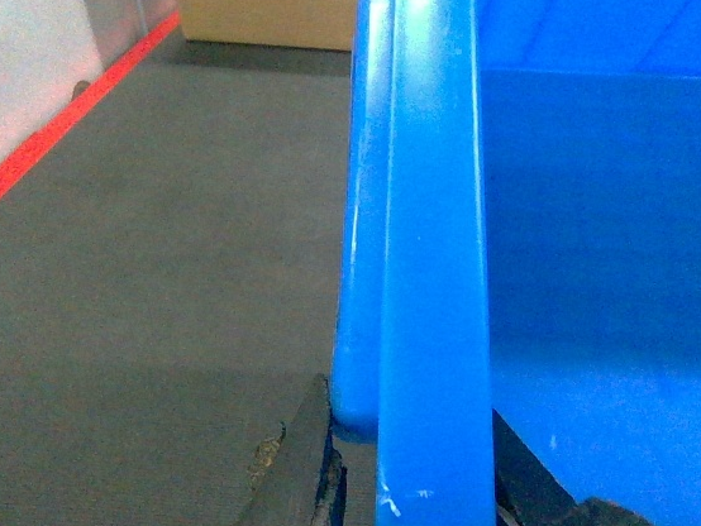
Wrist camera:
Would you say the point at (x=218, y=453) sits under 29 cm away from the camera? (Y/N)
N

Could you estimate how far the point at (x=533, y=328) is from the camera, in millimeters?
About 242 mm from the camera.

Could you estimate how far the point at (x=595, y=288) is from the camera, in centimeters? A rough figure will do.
It's 25 cm away.

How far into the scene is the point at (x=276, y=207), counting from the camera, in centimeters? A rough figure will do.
The camera is 62 cm from the point at (x=276, y=207).

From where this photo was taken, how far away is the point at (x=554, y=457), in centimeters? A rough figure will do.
It's about 21 cm away.

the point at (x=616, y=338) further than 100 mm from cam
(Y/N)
Y

